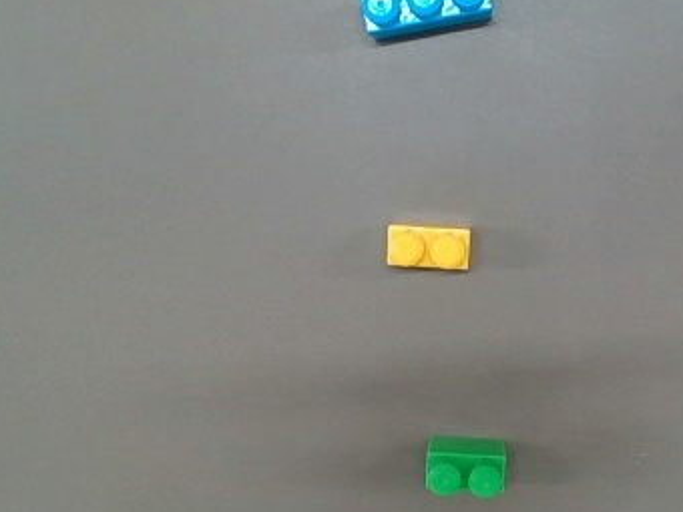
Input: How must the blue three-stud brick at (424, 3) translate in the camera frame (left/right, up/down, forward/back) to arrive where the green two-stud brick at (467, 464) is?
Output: right: 0.032 m; down: 0.350 m; forward: 0.052 m
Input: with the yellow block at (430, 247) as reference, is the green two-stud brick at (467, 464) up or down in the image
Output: down
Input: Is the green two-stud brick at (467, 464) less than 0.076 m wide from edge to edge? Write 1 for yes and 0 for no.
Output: 1
